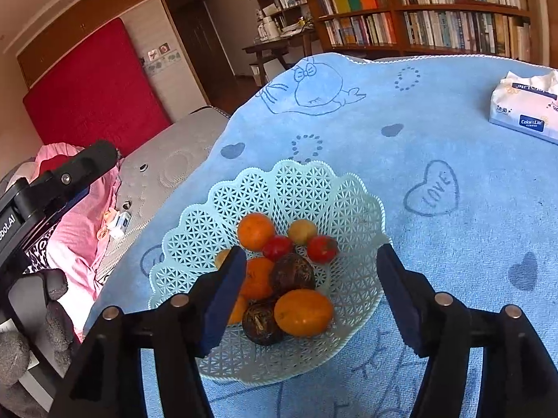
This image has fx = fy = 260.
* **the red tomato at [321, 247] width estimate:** 2.8 cm.
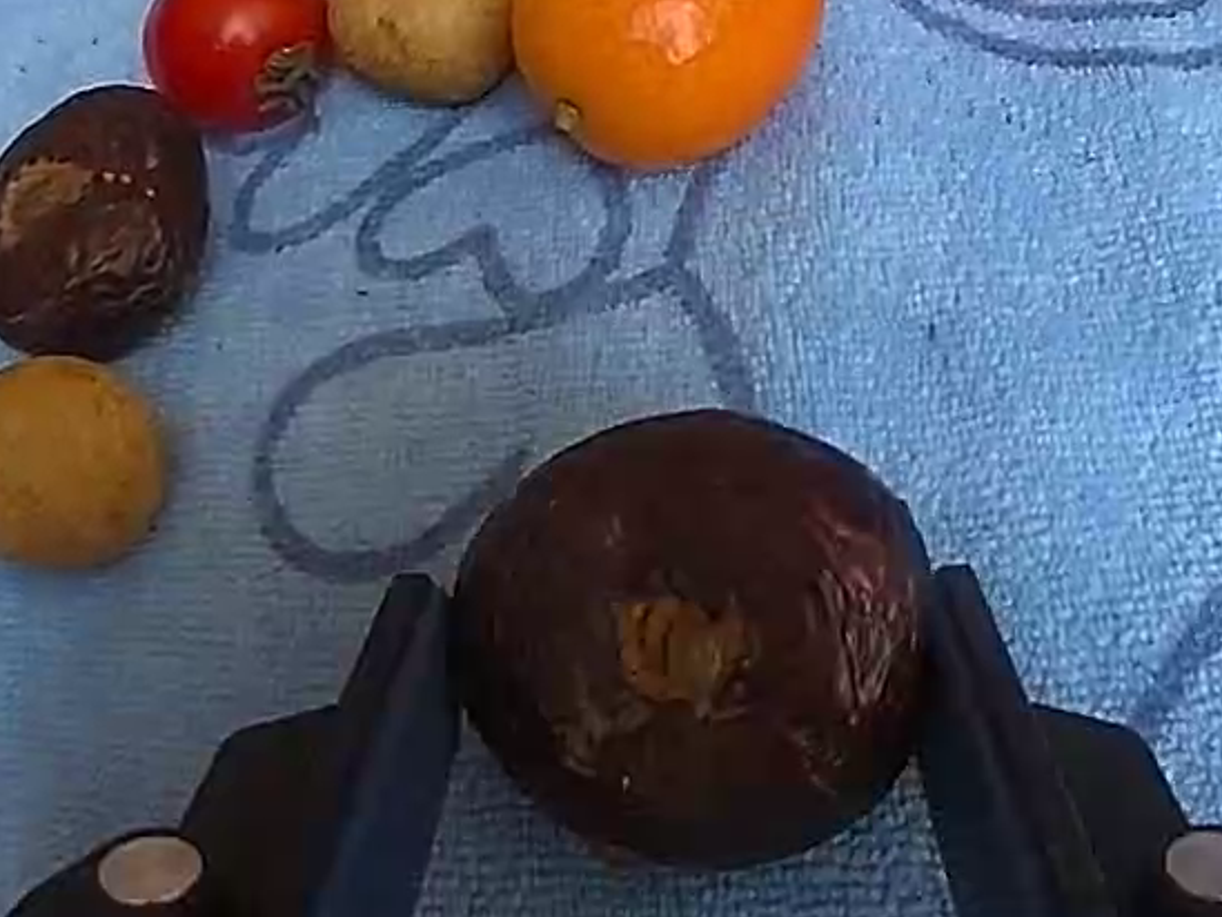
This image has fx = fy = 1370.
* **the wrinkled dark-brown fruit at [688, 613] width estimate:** 3.9 cm.
